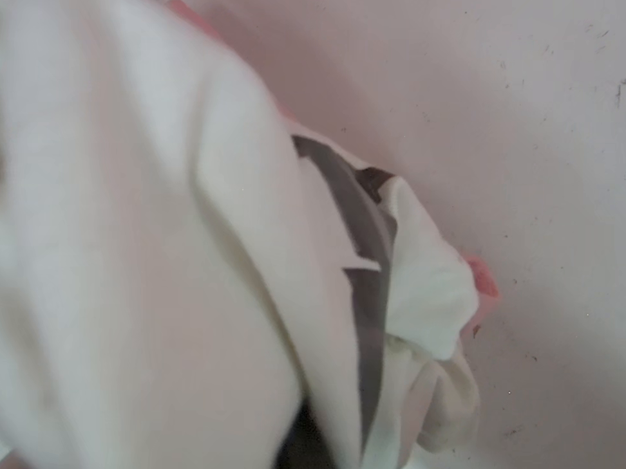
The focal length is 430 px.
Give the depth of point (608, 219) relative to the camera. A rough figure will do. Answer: Point (608, 219) sits about 35 centimeters away.
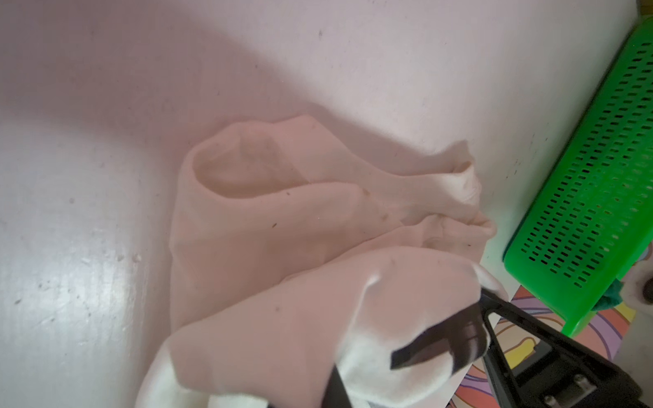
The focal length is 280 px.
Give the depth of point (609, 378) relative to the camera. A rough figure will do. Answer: Point (609, 378) sits about 18 centimeters away.
